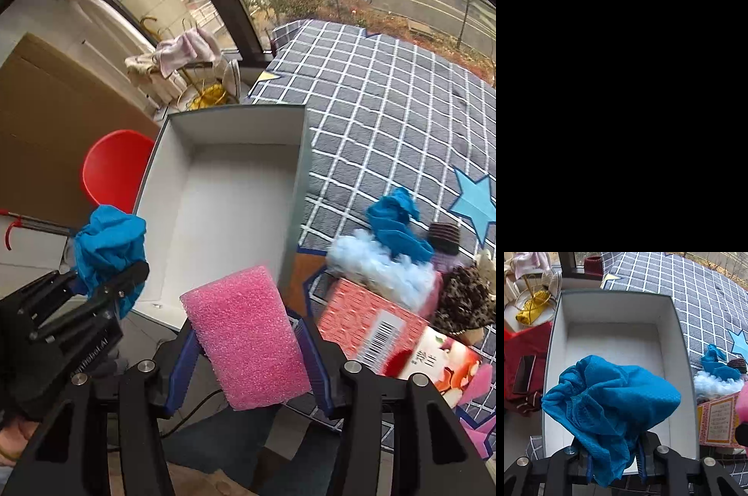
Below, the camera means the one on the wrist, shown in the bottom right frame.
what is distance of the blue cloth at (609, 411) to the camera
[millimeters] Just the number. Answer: 73
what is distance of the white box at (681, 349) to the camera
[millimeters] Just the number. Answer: 236
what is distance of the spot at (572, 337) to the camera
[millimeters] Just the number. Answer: 303
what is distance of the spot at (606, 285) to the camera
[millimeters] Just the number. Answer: 370
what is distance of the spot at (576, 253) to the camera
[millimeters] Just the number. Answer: 813
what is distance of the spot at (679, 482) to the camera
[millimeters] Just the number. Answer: 45
